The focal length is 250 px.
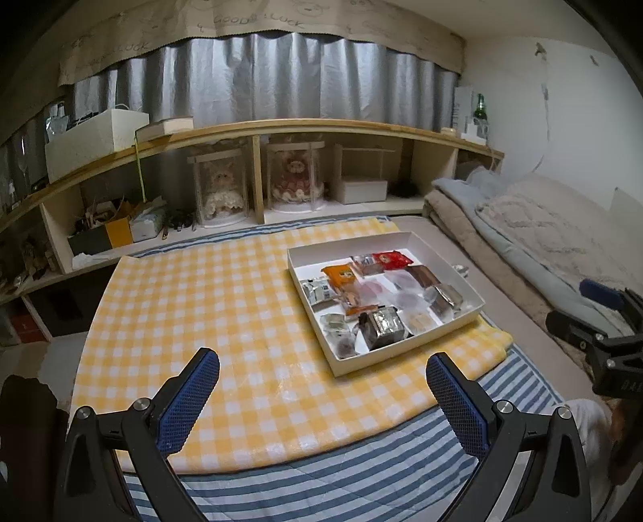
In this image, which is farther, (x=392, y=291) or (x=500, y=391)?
(x=392, y=291)

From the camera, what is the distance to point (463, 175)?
0.845 meters

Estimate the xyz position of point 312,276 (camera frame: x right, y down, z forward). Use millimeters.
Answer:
(-11, 3, 509)

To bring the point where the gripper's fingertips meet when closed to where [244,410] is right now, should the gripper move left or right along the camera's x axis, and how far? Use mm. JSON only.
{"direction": "left", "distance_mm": 94}

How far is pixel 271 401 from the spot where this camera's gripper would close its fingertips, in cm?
21.6

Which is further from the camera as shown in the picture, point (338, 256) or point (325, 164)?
point (325, 164)

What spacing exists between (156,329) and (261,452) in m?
0.269

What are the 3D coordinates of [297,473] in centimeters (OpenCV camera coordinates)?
(-2.4, 22.2, 21.8)

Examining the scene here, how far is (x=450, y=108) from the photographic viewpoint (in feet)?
2.901

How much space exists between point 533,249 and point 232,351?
0.725 meters

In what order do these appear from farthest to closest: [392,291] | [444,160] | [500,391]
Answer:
[444,160] → [392,291] → [500,391]

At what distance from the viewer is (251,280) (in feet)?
1.594

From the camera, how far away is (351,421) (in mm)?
273

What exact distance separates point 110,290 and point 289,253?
396 millimetres

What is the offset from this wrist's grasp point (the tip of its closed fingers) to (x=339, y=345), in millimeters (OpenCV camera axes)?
(32, 71, 236)

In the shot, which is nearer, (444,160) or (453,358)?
(453,358)

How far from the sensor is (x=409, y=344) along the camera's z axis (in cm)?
35.1

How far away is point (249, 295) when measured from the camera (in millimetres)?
454

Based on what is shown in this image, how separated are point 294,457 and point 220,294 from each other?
1.042 feet

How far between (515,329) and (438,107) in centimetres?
102.5

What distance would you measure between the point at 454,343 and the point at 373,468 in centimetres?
25.2

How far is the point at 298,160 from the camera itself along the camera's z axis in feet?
2.270

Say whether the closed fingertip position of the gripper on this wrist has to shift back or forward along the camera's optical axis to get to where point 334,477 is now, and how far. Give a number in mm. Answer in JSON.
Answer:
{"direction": "forward", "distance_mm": 83}

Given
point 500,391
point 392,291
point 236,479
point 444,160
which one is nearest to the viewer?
point 236,479

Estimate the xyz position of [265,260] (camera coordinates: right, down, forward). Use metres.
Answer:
(-0.113, -0.031, 0.537)

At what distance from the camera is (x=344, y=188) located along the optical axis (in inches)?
30.64

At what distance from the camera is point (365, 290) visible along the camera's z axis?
0.460 m
